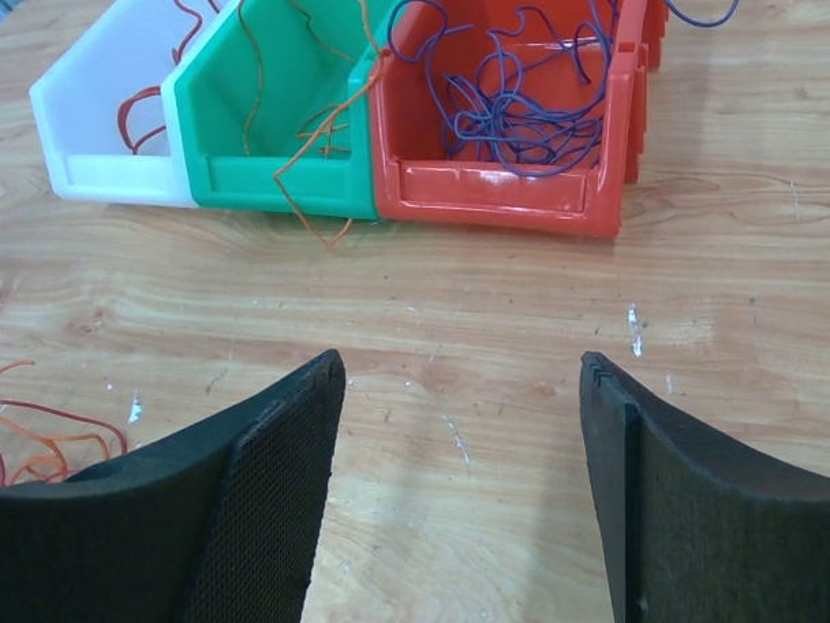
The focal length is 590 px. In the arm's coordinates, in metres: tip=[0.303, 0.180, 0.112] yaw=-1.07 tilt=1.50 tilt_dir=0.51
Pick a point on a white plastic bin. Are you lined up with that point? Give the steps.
White plastic bin: at (119, 62)
Where the gripper would land, going straight down: (535, 492)
Offset right in the image ≈ -0.260 m
Offset up in the image ≈ 0.289 m
Image right, in the arm's axes = (cos(yaw), sin(yaw)) = (cos(-1.07), sin(-1.07)) = (0.480, -0.877)
Image up, in the arm's axes = (-sin(yaw), cos(yaw)) = (0.877, 0.480)
Move = offset right * image right + offset up * image up = -0.260 * (0.480, -0.877) + 0.289 * (0.877, 0.480) = (0.129, 0.367) m
New position = tip + move = (0.303, 0.180) + (0.129, 0.367) = (0.432, 0.547) m
Distance to move = sqrt(0.129^2 + 0.367^2) = 0.389 m
Lined up (within 0.02 m)? 0.389 >= 0.02, so no
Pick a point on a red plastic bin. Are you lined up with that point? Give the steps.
Red plastic bin: at (433, 189)
Where the gripper would land, going straight down: (535, 492)
Offset right in the image ≈ -0.034 m
Offset up in the image ≈ 0.132 m
Image right, in the arm's axes = (cos(yaw), sin(yaw)) = (cos(-1.07), sin(-1.07)) = (0.480, -0.877)
Image up, in the arm's axes = (-sin(yaw), cos(yaw)) = (0.877, 0.480)
Move = offset right * image right + offset up * image up = -0.034 * (0.480, -0.877) + 0.132 * (0.877, 0.480) = (0.099, 0.093) m
New position = tip + move = (0.303, 0.180) + (0.099, 0.093) = (0.402, 0.273) m
Distance to move = sqrt(0.099^2 + 0.093^2) = 0.136 m
Lined up (within 0.02 m)? 0.136 >= 0.02, so no
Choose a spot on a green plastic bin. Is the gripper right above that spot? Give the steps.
Green plastic bin: at (311, 79)
Where the gripper would land, going straight down: (535, 492)
Offset right in the image ≈ -0.135 m
Offset up in the image ≈ 0.282 m
Image right, in the arm's axes = (cos(yaw), sin(yaw)) = (cos(-1.07), sin(-1.07)) = (0.480, -0.877)
Image up, in the arm's axes = (-sin(yaw), cos(yaw)) = (0.877, 0.480)
Move = offset right * image right + offset up * image up = -0.135 * (0.480, -0.877) + 0.282 * (0.877, 0.480) = (0.183, 0.254) m
New position = tip + move = (0.303, 0.180) + (0.183, 0.254) = (0.486, 0.434) m
Distance to move = sqrt(0.183^2 + 0.254^2) = 0.313 m
Lined up (within 0.02 m)? 0.313 >= 0.02, so no
